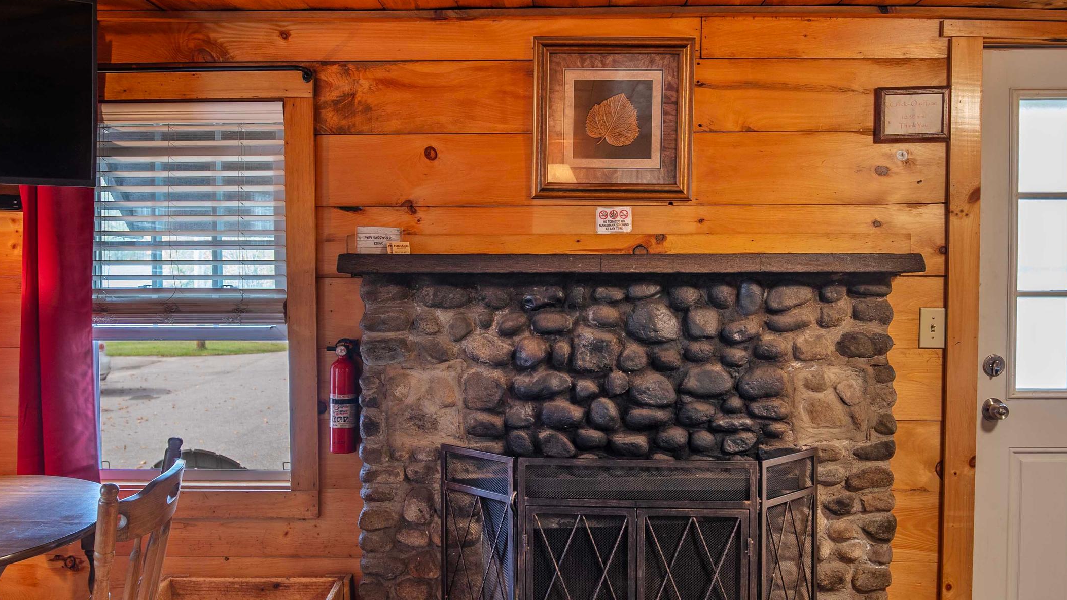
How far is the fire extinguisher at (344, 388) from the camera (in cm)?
243.4
